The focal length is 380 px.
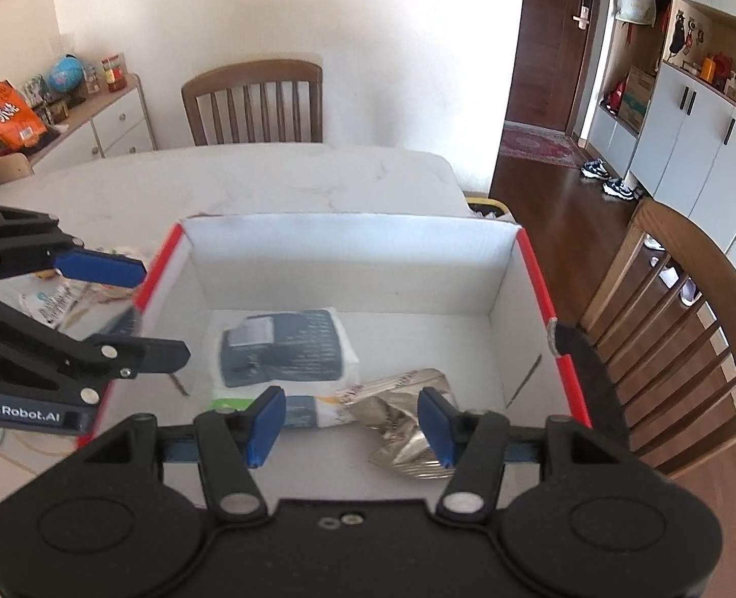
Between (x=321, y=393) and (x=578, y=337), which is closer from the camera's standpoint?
(x=321, y=393)

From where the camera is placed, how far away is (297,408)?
25.6cm

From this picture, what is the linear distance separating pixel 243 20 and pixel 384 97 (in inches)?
20.96

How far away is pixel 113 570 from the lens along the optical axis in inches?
1.24

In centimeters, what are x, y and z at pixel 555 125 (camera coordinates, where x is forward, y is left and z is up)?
(257.2, -153.1, 140.5)

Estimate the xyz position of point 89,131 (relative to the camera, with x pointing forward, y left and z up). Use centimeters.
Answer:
(83.3, 83.7, 51.5)

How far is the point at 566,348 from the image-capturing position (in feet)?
2.347

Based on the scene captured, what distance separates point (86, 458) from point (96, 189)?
68.5cm

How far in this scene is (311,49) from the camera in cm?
99.5

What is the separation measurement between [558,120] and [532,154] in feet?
2.259

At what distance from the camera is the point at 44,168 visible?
67.5 centimetres

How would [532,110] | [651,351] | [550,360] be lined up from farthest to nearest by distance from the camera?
[532,110], [651,351], [550,360]

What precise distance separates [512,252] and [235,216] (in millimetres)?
223

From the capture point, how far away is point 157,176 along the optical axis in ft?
1.798

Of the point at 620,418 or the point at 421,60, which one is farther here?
the point at 421,60

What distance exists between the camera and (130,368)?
0.131m

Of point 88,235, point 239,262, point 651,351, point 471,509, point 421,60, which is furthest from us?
point 421,60

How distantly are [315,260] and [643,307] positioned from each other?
1572mm

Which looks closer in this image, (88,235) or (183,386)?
(183,386)

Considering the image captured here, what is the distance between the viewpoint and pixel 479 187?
1347 mm

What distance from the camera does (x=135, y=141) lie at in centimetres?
108.6

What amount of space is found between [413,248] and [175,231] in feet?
0.637

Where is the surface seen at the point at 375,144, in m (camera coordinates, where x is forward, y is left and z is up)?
(1.248, -0.029, 0.539)
